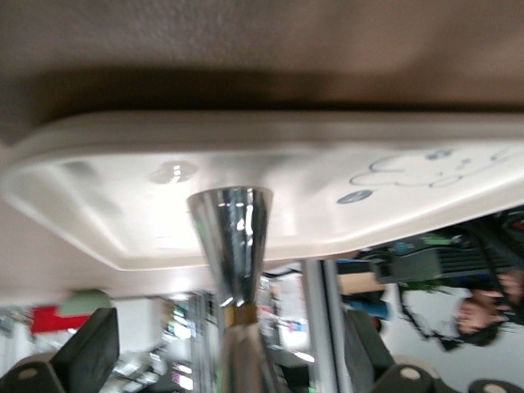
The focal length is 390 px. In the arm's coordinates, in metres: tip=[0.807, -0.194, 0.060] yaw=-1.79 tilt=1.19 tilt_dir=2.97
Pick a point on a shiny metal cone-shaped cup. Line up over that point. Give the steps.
Shiny metal cone-shaped cup: at (229, 216)
Spot straight below the gripper: (231, 332)
Offset right in the image ≈ 0.005 m
Offset up in the image ≈ 0.019 m
Image right, in the arm's axes = (cos(yaw), sin(yaw)) = (cos(-1.79), sin(-1.79)) = (-0.217, -0.976)
Image up, in the arm's axes = (-sin(yaw), cos(yaw)) = (0.976, -0.217)
Move = offset right × image right + offset up × image up = 0.005 × (-0.217, -0.976) + 0.019 × (0.976, -0.217) = (0.017, -0.009) m
Target = tip + move = (0.807, -0.194) + (0.017, -0.009) = (0.824, -0.203) m
Distance to move = √(0.017² + (-0.009)²) = 0.019 m
Lined up before the move (within 0.02 m)? 0.019 < 0.02, so yes
